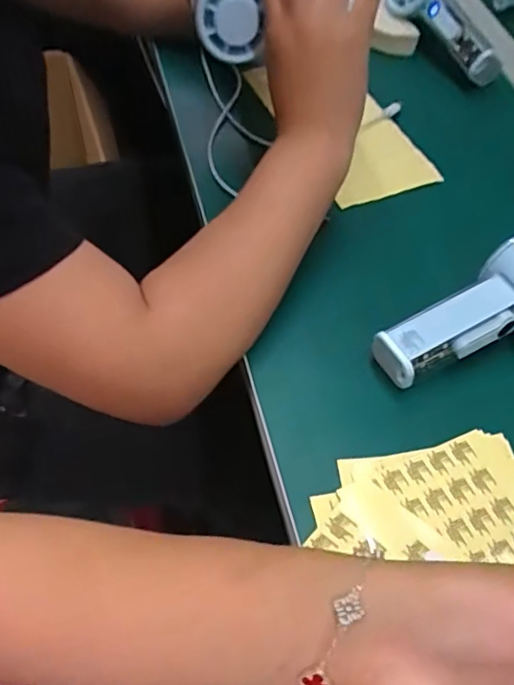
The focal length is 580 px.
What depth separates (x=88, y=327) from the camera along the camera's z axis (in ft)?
1.167

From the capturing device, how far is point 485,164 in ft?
1.798

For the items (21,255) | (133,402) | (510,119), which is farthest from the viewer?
(510,119)

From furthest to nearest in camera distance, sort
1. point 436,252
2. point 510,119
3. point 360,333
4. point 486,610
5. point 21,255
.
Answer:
point 510,119 → point 436,252 → point 360,333 → point 21,255 → point 486,610

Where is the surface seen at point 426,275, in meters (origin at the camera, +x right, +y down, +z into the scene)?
(0.136, -0.051, 0.473)

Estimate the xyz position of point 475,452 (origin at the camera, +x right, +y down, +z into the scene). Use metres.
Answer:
(0.141, 0.071, 0.364)

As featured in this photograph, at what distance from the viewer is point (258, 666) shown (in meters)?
0.194

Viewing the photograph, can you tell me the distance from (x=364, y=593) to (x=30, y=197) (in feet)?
0.919

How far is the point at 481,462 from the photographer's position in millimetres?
359

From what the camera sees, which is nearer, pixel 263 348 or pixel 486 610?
pixel 486 610

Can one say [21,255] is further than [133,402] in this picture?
No

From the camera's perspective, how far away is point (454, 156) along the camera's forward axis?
1.846 feet

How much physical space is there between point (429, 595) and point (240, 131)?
20.16 inches

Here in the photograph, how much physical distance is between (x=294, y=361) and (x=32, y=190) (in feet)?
0.630

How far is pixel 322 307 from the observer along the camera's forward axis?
0.441 m

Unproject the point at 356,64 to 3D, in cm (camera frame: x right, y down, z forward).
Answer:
(6.9, -18.7, 43.2)

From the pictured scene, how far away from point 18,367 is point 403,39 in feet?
1.746

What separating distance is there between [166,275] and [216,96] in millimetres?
286

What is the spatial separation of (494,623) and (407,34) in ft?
2.099

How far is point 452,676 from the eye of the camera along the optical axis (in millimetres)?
175

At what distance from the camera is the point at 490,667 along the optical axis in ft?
0.579

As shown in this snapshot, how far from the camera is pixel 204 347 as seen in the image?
37.6 cm

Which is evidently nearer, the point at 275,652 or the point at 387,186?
the point at 275,652
